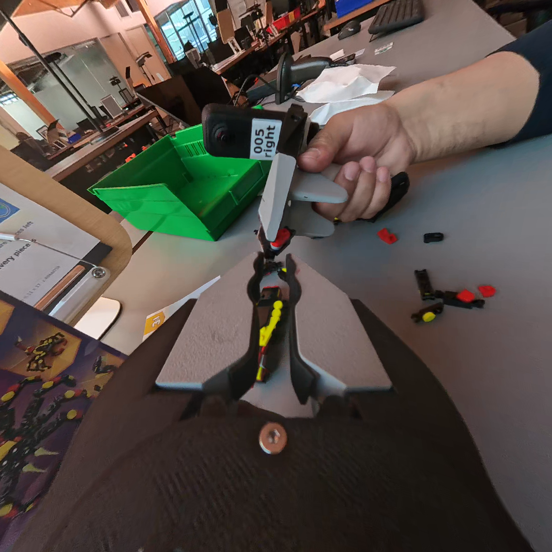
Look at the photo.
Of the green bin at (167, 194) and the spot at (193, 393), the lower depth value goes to the spot at (193, 393).
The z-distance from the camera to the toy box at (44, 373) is 167 mm.
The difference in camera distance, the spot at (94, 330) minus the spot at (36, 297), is 80 mm.
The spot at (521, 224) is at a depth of 188 mm.
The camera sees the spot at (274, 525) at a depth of 39 mm.
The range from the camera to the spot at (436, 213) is 226 mm.
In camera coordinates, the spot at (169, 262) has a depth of 352 mm.
